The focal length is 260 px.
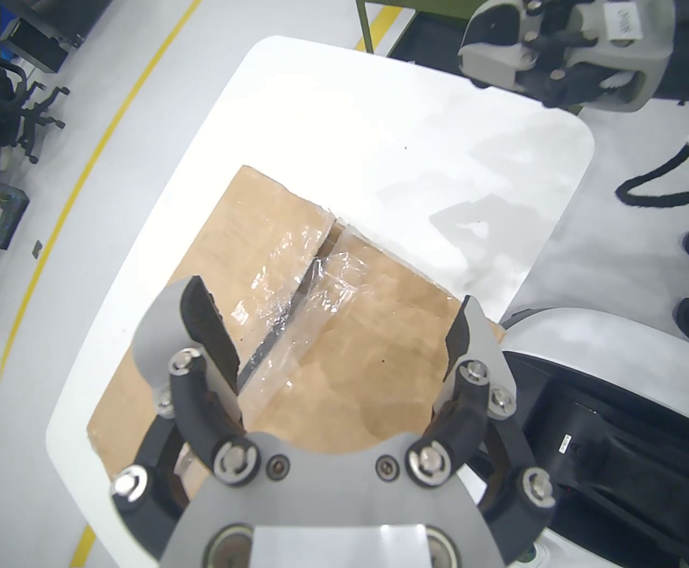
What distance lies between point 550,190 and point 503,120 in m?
0.114

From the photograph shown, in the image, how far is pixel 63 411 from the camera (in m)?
0.487

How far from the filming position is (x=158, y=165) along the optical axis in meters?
1.401

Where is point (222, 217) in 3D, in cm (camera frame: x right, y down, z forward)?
(-9.9, -6.0, 22.2)

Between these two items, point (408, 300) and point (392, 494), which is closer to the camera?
point (392, 494)

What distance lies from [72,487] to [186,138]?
5.101ft

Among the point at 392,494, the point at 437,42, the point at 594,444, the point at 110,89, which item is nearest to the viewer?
the point at 392,494

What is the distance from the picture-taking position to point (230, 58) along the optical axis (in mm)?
1378

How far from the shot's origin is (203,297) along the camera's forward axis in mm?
108

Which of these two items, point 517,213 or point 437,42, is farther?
point 437,42

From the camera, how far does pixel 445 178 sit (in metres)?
0.338

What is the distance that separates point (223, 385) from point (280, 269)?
0.109 metres

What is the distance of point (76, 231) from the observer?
1535mm

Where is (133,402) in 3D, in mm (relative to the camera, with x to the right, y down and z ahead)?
(-182, 104, 221)

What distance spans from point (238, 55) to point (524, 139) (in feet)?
5.643

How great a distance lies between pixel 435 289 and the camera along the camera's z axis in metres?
0.160

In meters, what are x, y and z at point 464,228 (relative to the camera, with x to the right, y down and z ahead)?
(0.164, -0.073, 0.324)

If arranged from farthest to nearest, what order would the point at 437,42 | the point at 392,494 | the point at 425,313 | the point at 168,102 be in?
the point at 168,102 → the point at 437,42 → the point at 425,313 → the point at 392,494

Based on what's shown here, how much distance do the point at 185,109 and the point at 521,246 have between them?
1830 mm

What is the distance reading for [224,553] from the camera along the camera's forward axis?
0.153 feet

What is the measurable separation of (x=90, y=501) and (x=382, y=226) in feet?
2.413

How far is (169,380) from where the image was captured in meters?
0.084
